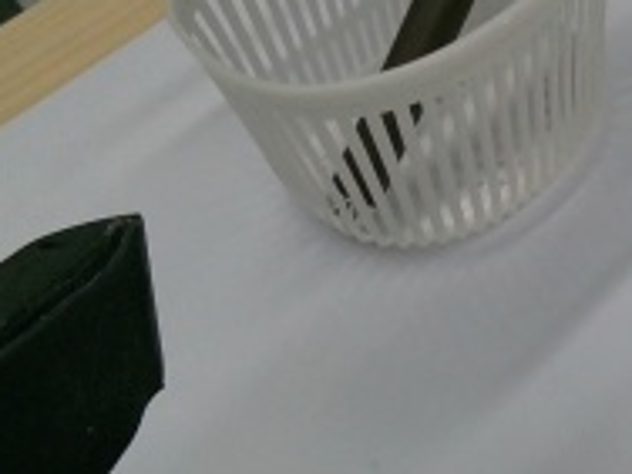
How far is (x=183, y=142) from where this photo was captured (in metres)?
0.311

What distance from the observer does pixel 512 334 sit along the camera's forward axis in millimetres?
225

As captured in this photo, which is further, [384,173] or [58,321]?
[384,173]

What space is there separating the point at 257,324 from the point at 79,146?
12.4 centimetres

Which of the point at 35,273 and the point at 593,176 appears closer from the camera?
the point at 35,273

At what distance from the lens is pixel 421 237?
24.2cm

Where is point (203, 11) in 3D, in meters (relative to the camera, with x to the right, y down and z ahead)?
(-0.031, -0.066, 0.224)

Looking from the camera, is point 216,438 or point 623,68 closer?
point 216,438

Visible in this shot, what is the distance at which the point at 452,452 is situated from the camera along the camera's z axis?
21.2 cm

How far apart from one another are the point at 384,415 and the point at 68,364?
0.157 metres

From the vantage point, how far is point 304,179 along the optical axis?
232 mm

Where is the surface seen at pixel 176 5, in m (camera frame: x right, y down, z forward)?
(-0.037, -0.063, 0.211)

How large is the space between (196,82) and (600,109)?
170mm

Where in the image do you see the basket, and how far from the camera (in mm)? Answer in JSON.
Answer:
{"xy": [458, 122], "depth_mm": 192}

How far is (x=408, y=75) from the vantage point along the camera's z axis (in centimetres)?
17.1

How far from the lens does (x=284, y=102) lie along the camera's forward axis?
0.185 meters

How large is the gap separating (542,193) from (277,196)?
3.90 inches

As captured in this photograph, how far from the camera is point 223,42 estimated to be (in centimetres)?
23.4
